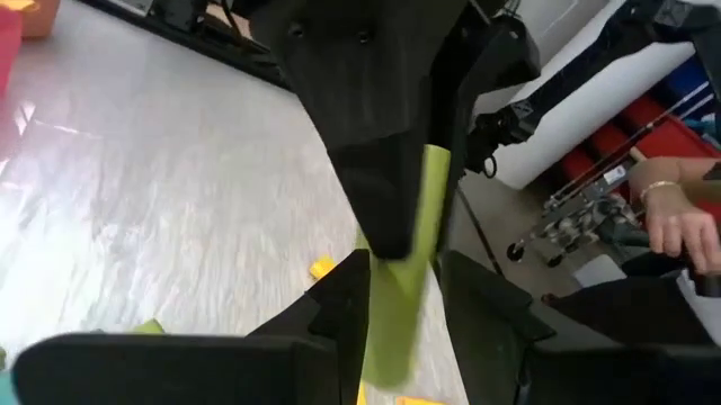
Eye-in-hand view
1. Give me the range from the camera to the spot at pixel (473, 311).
7.8 cm
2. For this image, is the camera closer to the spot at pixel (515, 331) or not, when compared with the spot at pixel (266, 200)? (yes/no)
Yes
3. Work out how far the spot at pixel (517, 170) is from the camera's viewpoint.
323.0 cm
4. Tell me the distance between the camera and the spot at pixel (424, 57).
9.8 cm
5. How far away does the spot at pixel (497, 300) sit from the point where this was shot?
7.2 cm
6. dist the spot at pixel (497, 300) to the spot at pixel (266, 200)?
36.0 cm
